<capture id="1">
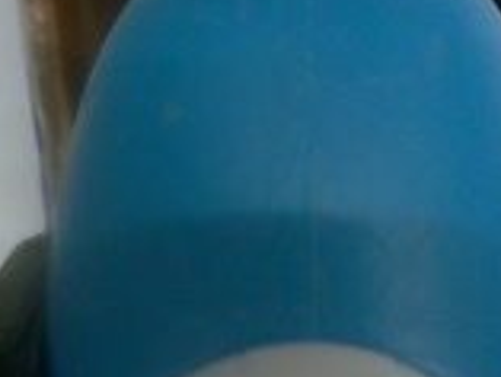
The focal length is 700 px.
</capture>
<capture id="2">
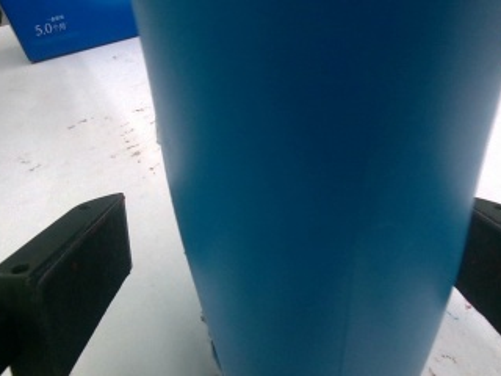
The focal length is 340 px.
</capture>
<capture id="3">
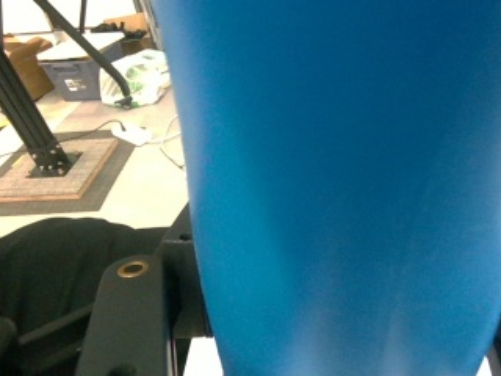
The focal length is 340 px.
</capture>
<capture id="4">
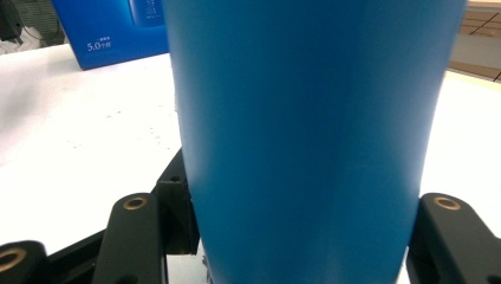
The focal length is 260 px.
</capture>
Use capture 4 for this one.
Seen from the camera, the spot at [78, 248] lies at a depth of 7 centimeters.
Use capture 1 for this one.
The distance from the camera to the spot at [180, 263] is 7 centimeters.
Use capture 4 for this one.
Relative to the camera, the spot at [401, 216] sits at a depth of 6 centimeters.
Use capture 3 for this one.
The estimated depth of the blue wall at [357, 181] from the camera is 4 centimeters.
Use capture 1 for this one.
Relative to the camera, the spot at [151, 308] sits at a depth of 7 centimeters.
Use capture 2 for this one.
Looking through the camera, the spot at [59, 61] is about 44 centimeters away.
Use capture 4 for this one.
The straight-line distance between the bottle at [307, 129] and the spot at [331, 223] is 2 centimeters.
